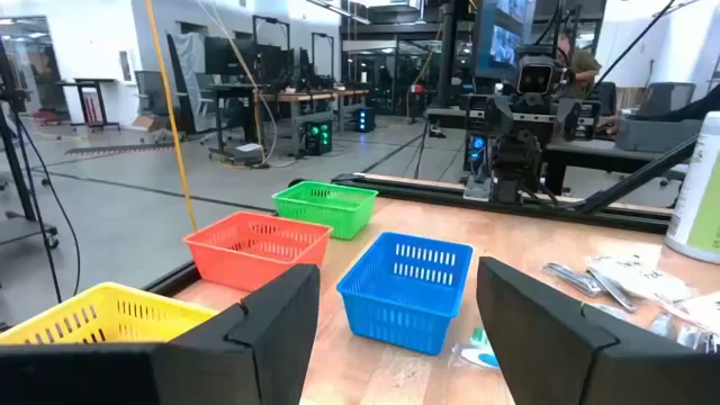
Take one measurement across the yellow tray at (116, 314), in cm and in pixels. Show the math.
Actual span ~ 13.7 cm
Opposite edges: (39, 313), (213, 311)
Apparent span = sqrt((213 - 39)**2 + (313 - 311)**2) = 174 px
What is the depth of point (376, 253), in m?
0.435
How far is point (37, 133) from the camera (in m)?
4.879
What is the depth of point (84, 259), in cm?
215.9
